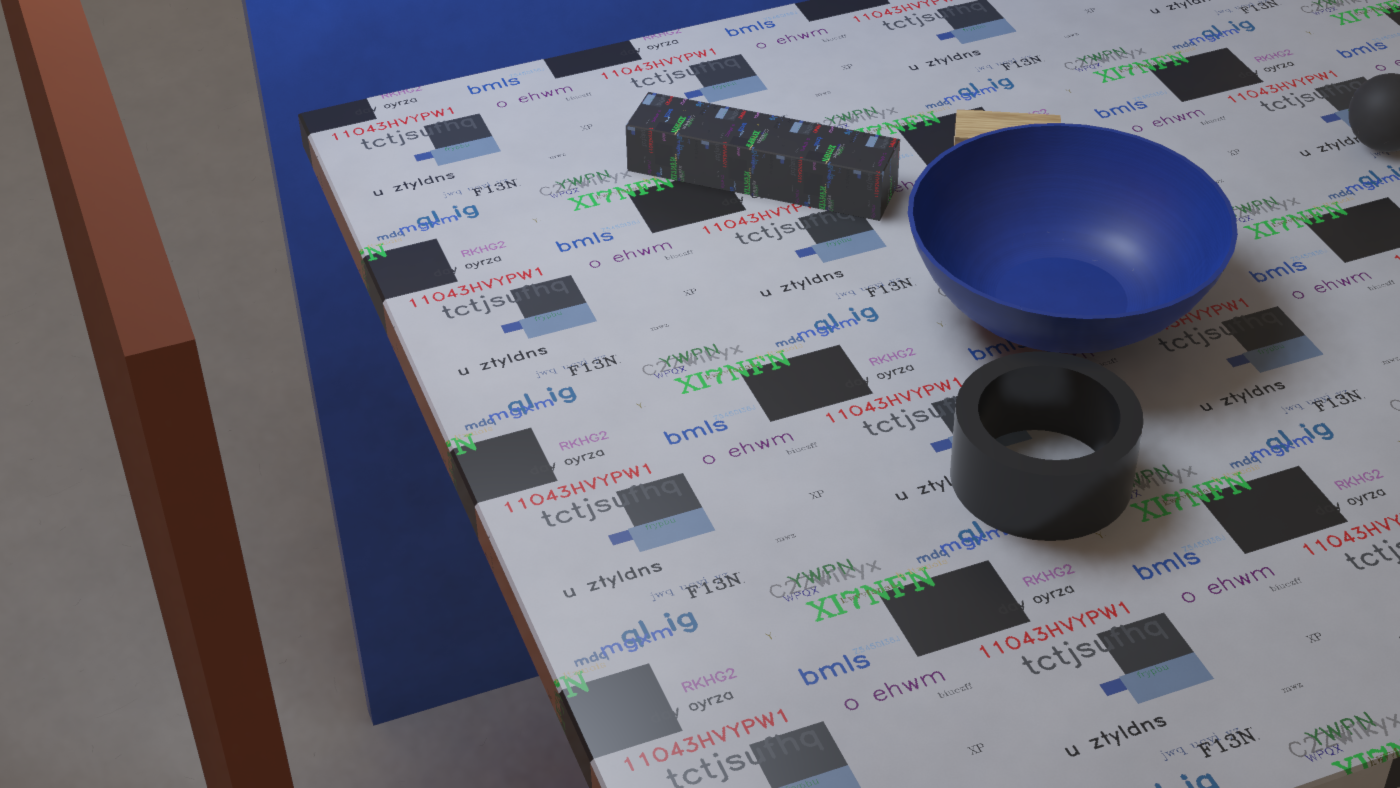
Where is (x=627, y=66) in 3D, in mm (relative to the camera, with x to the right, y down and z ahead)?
(-51, -229, 1508)

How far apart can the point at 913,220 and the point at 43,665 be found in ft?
3.854

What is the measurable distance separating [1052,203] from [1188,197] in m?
0.086

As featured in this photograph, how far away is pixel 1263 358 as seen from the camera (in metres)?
1.264

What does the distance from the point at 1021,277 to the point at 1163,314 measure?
0.435 ft

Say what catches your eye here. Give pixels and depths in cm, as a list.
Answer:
- box [763,155]: 136.7 cm

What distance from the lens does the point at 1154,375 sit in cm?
125.4

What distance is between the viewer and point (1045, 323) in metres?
1.200

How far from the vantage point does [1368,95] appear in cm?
139.2

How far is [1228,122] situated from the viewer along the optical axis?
1.446m

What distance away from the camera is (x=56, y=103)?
2.311 feet

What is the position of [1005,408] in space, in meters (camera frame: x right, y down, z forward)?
(0.170, 0.008, 1.203)

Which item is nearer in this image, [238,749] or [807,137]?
[238,749]

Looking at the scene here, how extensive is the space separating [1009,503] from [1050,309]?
0.626 feet

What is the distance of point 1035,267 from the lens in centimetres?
132.5

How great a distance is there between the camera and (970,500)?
116.6 cm

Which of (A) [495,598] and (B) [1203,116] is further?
(A) [495,598]

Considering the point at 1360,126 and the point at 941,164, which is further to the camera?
the point at 1360,126
